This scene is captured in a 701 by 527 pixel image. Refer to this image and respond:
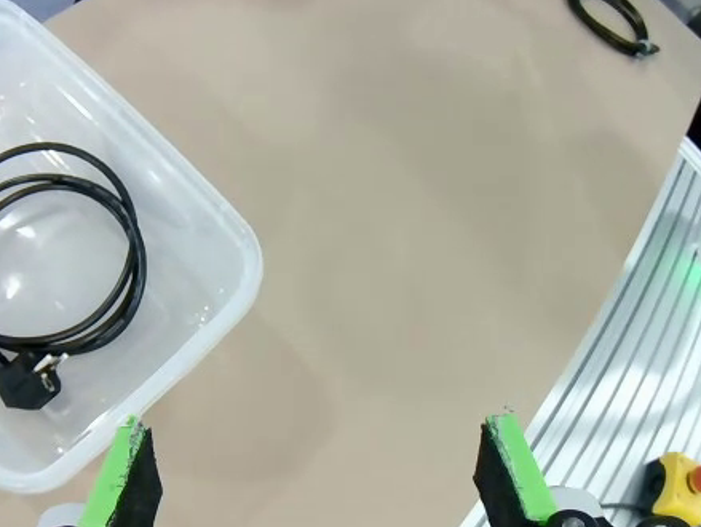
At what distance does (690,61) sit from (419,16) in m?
0.52

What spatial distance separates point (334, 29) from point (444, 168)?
195mm

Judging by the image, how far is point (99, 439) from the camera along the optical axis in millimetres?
272

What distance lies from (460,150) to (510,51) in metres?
0.19

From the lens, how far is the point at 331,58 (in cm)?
56.7

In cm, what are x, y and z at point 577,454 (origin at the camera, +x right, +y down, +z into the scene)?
(27.2, 22.3, 62.8)

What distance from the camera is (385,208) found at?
509 millimetres

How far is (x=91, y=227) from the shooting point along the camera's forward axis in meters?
0.42

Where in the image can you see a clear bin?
(216,232)

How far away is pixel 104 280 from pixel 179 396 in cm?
10.4

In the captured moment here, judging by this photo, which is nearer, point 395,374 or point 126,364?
point 126,364

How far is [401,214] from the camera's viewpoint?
0.51 meters

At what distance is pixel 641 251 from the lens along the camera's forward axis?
79.0cm

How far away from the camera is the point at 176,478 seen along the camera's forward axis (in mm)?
370

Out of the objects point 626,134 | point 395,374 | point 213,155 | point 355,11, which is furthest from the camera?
point 626,134

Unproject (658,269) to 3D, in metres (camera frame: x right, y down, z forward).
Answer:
(0.464, 0.005, 0.788)

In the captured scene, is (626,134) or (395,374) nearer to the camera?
(395,374)

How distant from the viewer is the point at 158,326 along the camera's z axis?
404mm
